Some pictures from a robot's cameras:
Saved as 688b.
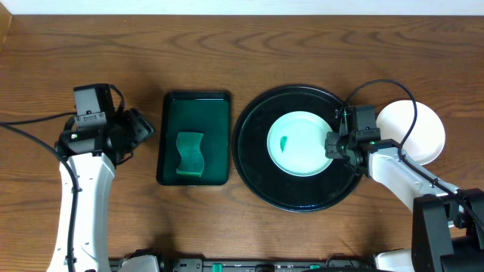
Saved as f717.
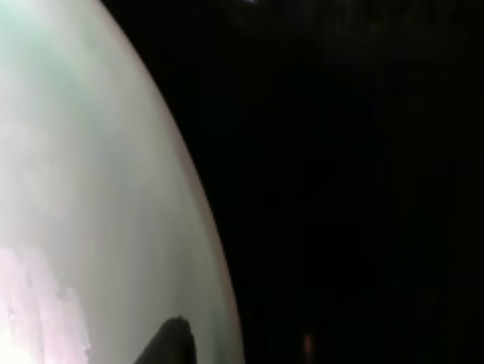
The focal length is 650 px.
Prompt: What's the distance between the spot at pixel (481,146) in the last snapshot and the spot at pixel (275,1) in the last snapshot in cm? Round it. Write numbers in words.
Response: Four centimetres.

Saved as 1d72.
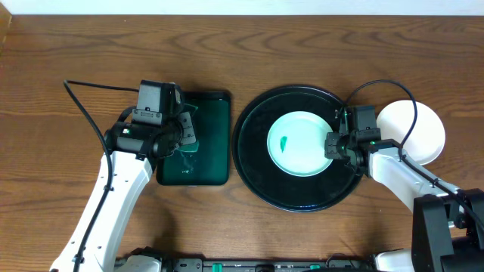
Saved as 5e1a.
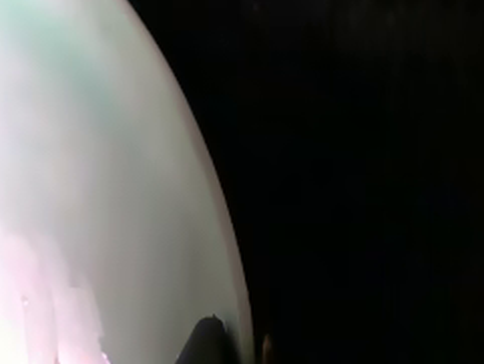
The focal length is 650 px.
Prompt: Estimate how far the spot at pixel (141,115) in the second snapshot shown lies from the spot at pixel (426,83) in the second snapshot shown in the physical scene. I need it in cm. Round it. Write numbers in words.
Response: Four centimetres.

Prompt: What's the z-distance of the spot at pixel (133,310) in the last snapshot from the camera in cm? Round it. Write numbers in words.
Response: Eleven centimetres.

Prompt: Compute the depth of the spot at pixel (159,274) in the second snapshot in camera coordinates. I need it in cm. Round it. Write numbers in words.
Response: Ten centimetres.

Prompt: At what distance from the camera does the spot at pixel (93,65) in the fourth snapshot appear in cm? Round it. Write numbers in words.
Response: Eleven centimetres.

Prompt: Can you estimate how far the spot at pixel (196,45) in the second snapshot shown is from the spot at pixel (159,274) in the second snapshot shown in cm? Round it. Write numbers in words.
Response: Four centimetres.

